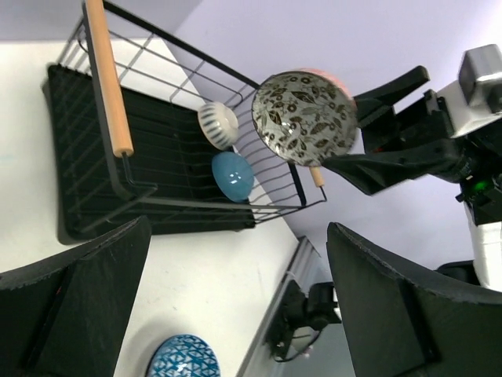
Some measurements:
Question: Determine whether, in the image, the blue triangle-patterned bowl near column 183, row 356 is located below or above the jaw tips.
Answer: The blue triangle-patterned bowl near column 183, row 356 appears below the jaw tips in the image.

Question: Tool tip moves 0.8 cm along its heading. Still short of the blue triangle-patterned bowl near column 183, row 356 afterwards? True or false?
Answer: True

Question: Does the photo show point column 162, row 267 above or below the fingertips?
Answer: Point column 162, row 267 appears below the fingertips in the photo.

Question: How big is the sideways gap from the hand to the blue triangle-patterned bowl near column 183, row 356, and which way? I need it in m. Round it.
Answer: For the blue triangle-patterned bowl near column 183, row 356: 0.10 m left.

